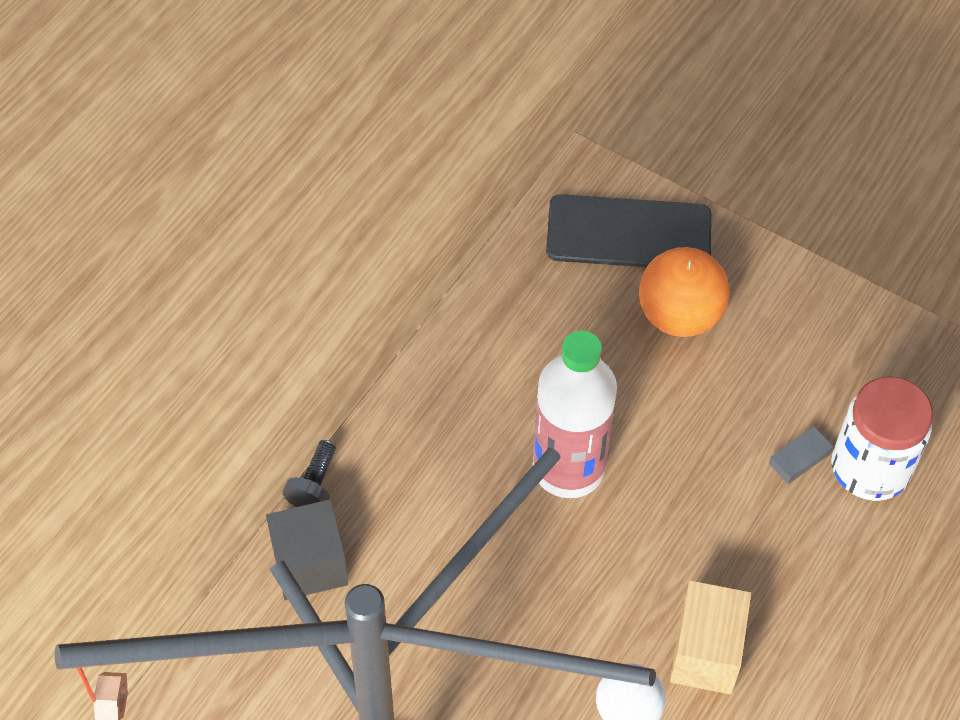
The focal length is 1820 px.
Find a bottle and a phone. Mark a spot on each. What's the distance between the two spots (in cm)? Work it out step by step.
Bottle: pixel (575, 416), depth ~ 142.6 cm
Phone: pixel (623, 229), depth ~ 167.9 cm
Gap in the image plane ~ 17.5 cm
Depth gap = 167.9 - 142.6 = 25.3 cm
Distance = sqrt(gap in the image plane**2 + depth gap**2) = sqrt(17.5**2 + 25.3**2) = 30.8 cm
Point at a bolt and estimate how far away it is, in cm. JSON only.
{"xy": [312, 478], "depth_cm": 151.9}
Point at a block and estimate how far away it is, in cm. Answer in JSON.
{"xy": [800, 455], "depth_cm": 155.0}
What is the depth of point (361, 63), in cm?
260.5
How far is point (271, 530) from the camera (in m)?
1.462
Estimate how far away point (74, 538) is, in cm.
220.4
